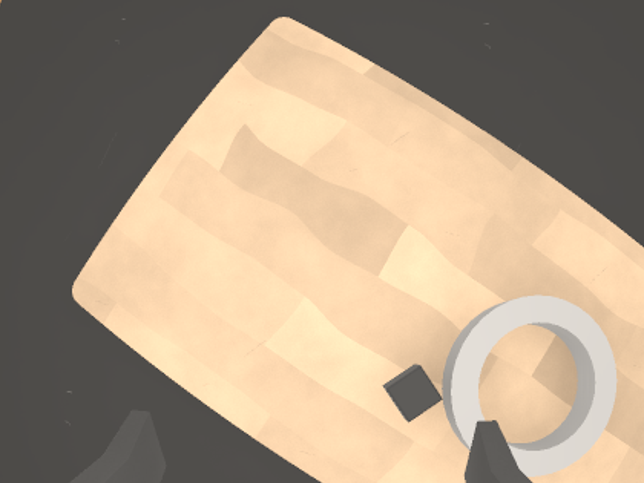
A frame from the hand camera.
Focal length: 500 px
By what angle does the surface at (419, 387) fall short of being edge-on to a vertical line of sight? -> 90°
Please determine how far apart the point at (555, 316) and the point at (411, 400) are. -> 10 centimetres
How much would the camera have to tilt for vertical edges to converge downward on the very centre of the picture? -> 12°
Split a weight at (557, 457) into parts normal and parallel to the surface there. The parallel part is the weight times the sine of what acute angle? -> 0°
